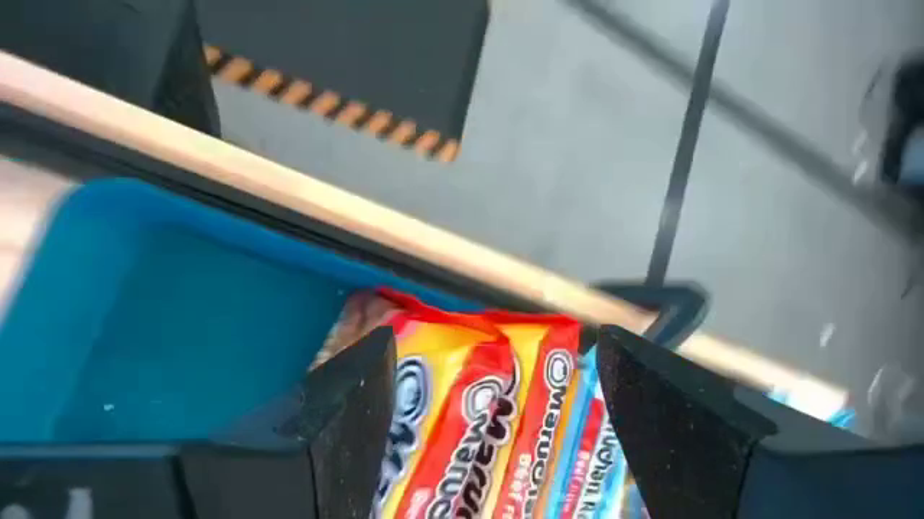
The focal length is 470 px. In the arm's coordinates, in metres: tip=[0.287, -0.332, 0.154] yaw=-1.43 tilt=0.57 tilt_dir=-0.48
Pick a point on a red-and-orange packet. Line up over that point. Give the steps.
Red-and-orange packet: at (484, 411)
Where the gripper would land: (418, 328)
Offset right in the picture ≈ 0.022 m
Offset up in the picture ≈ -0.030 m
Picture right, in the arm's axes = (cos(yaw), sin(yaw)) = (cos(-1.43), sin(-1.43)) = (0.140, -0.990)
Picture up, in the arm's axes = (-sin(yaw), cos(yaw)) = (0.990, 0.140)
Move = offset right * picture right + offset up * picture up = 0.022 * (0.140, -0.990) + (-0.030) * (0.990, 0.140) = (-0.027, -0.026) m
Target = tip + move = (0.287, -0.332) + (-0.027, -0.026) = (0.260, -0.358) m
Length of the move = sqrt((-0.027)^2 + (-0.026)^2) = 0.037 m
Lined up already (within 0.02 m)? 0.037 >= 0.02, so no
